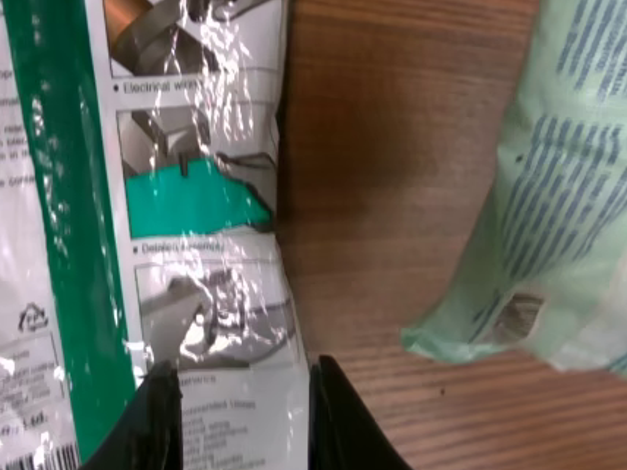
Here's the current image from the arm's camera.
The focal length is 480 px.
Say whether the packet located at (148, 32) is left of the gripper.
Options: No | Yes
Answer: Yes
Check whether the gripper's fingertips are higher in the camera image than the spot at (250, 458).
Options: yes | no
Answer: yes
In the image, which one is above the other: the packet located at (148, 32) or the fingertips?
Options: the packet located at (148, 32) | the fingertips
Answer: the packet located at (148, 32)
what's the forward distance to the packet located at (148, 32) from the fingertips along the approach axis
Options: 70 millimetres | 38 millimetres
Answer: 70 millimetres
